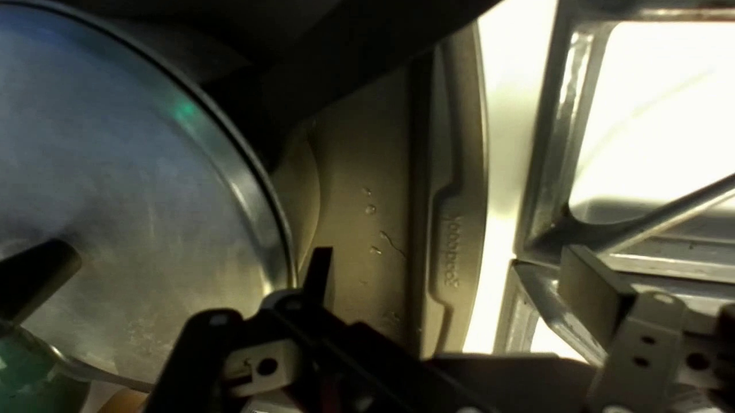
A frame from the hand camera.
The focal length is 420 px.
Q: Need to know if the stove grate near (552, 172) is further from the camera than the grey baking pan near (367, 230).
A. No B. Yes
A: A. No
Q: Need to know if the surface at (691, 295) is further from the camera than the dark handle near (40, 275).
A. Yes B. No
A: A. Yes
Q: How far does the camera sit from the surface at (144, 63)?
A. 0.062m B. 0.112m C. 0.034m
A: B. 0.112m
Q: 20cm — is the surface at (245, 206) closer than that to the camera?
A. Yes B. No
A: A. Yes
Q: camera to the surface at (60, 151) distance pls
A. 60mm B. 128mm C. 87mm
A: B. 128mm
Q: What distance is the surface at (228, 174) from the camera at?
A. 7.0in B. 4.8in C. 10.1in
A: B. 4.8in
